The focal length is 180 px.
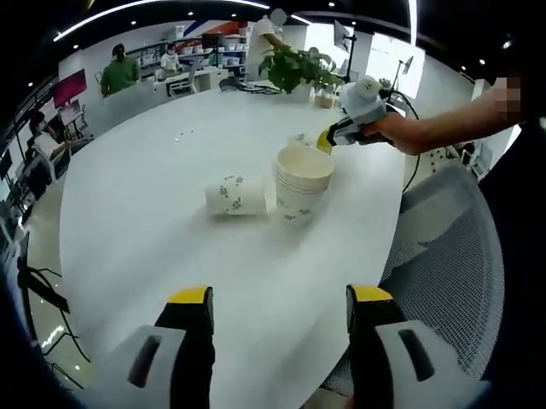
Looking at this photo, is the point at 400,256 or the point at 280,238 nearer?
the point at 280,238

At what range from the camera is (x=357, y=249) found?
10.11 inches

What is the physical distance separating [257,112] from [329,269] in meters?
0.610

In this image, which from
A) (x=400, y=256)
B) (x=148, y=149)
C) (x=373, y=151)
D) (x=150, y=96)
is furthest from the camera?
(x=150, y=96)

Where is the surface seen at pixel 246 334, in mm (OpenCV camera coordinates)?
(-36, 148, 165)

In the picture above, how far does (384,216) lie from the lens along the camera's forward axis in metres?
0.310

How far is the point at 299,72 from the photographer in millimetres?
651

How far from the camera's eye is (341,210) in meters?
0.310

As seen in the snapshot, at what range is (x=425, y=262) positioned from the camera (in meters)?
0.265

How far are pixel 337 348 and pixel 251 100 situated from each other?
3.070ft

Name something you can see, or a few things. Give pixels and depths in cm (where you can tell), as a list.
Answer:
- potted plant [294,66]: 60.8 cm
- white table [153,170]: 34.5 cm
- grey mesh chair [453,248]

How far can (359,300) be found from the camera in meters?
0.082

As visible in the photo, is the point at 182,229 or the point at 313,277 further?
the point at 182,229

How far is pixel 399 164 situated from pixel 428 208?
0.230 metres

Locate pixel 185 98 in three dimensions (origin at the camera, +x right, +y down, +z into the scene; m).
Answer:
(-0.543, -0.628, 0.826)

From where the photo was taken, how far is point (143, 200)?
281 mm

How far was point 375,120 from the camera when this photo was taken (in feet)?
0.835

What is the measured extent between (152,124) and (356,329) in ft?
2.700
